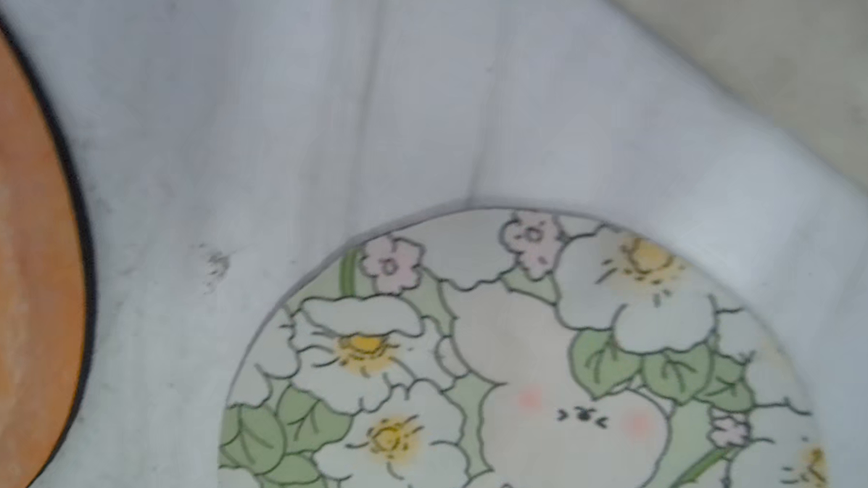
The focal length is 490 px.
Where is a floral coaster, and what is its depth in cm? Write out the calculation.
Location: (511, 388)
Endpoints: (220, 464), (824, 464)
Size in the image = 824 - 220 = 604 px
Real size ≈ 18.5 cm
Depth = focal length × real size / size in the image = 490 × 18.5 / 604 = 15.0 cm
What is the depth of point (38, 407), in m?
0.164
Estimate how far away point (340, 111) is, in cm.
13.3
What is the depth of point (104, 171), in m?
0.146
